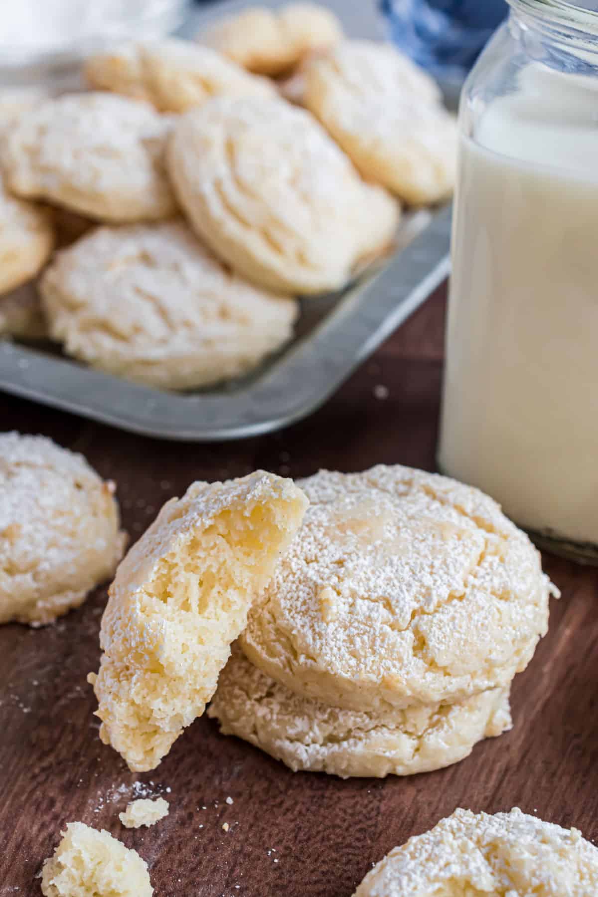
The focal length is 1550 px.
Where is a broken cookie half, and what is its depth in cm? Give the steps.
Pixel: (187, 608)
Opposite edges: (112, 745), (260, 471)
Size in the image = sqrt((260 - 112)^2 + (745 - 471)^2) = 311 px
Physical size: about 6.0 cm
Depth = focal length * physical size / size in the image = 1550 * 6.0 / 311 = 29.9 cm
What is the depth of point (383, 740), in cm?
31.1
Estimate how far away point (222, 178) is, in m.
0.416
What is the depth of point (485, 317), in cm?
35.1
